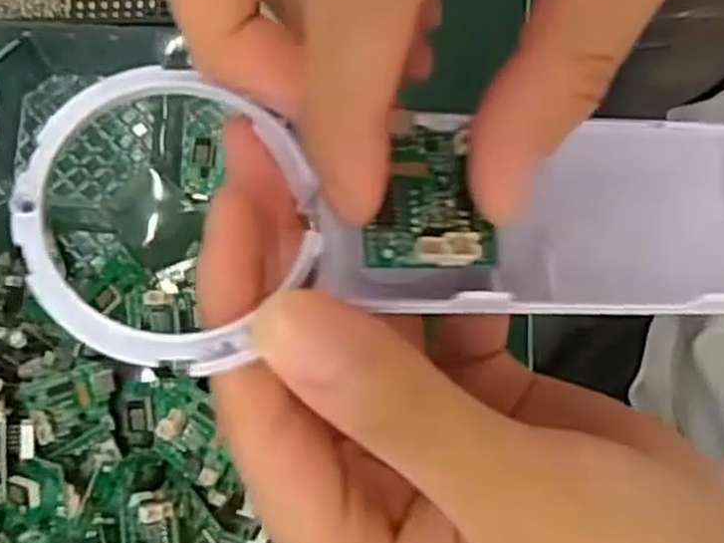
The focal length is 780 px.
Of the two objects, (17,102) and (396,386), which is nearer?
(396,386)

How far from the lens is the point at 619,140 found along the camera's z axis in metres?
0.174

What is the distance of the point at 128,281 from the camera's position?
0.322m

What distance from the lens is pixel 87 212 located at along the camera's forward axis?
1.134ft

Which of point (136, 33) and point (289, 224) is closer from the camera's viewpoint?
point (289, 224)

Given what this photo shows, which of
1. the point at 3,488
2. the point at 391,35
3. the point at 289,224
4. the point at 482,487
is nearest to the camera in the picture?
the point at 391,35

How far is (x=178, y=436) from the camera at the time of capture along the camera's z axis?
11.48 inches

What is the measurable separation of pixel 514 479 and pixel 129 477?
19.3 centimetres

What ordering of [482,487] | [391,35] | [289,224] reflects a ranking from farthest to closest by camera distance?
[289,224] → [482,487] → [391,35]

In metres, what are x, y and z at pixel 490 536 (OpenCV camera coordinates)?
(0.023, 0.048, 0.148)

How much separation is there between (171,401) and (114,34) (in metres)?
0.164

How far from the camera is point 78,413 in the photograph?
29.2 cm

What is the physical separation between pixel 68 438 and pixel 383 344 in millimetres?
192

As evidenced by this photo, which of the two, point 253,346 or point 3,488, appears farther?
point 3,488

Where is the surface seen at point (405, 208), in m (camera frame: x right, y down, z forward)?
(0.008, -0.013, 0.157)

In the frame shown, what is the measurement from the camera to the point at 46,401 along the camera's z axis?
28.3cm

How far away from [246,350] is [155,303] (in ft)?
0.598

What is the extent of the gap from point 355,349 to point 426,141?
0.158ft

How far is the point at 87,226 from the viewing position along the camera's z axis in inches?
13.57

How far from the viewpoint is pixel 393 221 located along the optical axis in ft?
0.510

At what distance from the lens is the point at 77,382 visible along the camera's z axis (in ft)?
0.951

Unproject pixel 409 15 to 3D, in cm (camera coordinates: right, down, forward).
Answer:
(0.8, -4.1, 12.5)

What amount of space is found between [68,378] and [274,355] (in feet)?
0.586
